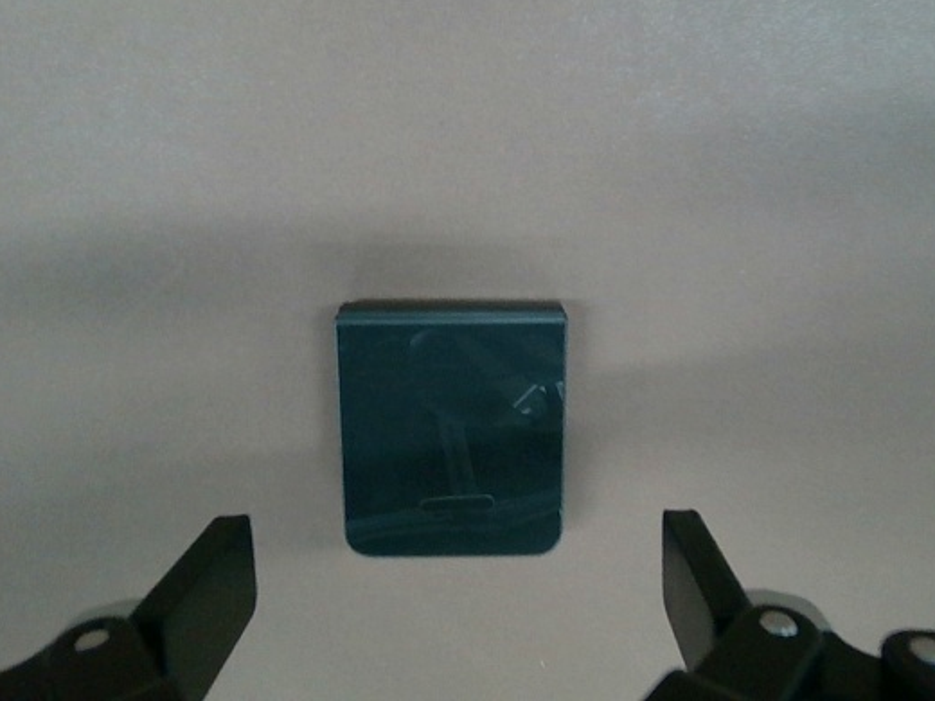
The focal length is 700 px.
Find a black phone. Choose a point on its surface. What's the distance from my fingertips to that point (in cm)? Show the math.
Where the fingertips would meet: pixel (458, 525), depth: about 16.4 cm
Black phone: pixel (450, 428), depth: about 21.4 cm
Ahead = object depth - fingertip depth = 21.4 - 16.4 = 5.0 cm
Right of the fingertips: about -0.6 cm
Down from the fingertips: about -1.2 cm
Straight-line distance = sqrt(ahead^2 + right^2 + down^2) = sqrt(5.0^2 + (-0.6)^2 + (-1.2)^2) = 5.2 cm
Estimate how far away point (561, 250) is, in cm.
22.1
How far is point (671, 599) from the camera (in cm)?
14.1
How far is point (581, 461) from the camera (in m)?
0.235
